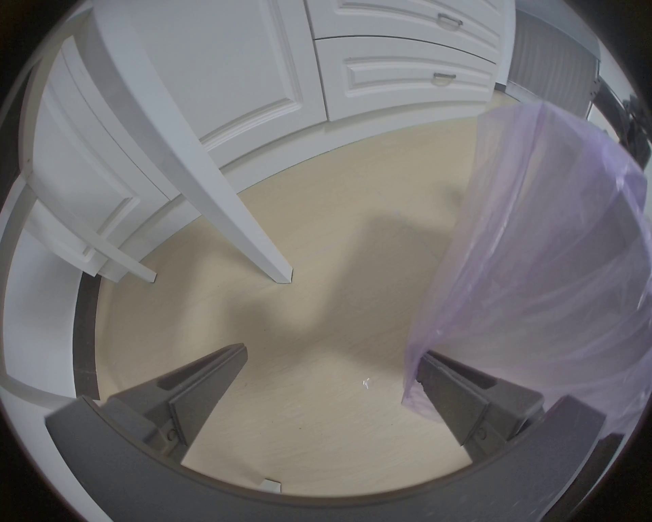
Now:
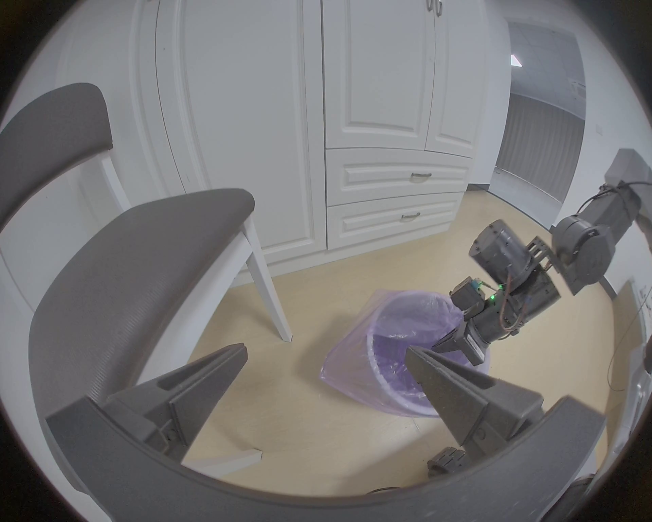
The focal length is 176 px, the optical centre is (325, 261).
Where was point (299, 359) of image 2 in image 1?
[313, 314]
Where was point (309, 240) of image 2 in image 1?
[294, 104]
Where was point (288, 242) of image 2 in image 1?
[258, 112]
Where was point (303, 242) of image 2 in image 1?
[284, 108]
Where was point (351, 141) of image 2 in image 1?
out of view
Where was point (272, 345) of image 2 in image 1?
[260, 295]
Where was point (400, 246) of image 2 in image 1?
[434, 124]
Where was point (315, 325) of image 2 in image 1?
[333, 242]
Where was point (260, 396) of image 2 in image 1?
[255, 396]
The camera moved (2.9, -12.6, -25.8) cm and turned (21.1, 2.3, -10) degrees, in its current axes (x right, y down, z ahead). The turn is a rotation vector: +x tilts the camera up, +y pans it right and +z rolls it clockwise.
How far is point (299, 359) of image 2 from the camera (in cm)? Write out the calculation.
Match in image 1: (313, 314)
Lens distortion: too large to triangulate
Estimated depth: about 45.9 cm
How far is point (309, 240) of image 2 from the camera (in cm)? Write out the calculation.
Match in image 1: (294, 104)
Lens distortion: too large to triangulate
Estimated depth: about 63.4 cm
